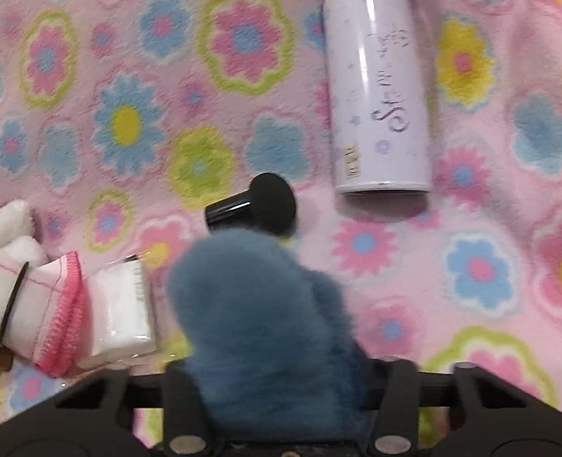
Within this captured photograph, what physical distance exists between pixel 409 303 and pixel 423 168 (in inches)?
3.15

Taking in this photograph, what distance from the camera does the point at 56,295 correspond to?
0.145 metres

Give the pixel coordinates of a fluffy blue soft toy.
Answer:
[255, 330]

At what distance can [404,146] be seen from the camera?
0.610 feet

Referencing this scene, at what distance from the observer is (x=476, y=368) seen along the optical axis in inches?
3.14

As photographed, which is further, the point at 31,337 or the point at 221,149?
the point at 221,149

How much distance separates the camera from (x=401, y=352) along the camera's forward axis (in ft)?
0.482

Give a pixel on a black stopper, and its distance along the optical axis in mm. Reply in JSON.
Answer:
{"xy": [255, 206], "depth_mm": 207}

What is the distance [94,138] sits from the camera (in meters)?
0.237

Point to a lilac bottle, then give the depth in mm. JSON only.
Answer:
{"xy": [377, 90], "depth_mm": 187}

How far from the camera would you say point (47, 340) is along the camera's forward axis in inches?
5.15

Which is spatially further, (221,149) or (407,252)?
(221,149)

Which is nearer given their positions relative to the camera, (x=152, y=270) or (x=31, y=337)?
(x=31, y=337)

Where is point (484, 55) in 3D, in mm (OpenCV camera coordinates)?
(133, -120, 185)

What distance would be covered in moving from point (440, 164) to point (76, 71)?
275mm

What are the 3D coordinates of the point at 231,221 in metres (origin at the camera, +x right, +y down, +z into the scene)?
(-0.030, -0.005, 0.214)

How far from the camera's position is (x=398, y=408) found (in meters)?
0.065

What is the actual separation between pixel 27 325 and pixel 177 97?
17.6 centimetres

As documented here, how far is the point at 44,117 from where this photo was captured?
22.9 centimetres

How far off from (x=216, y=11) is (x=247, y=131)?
9.3cm
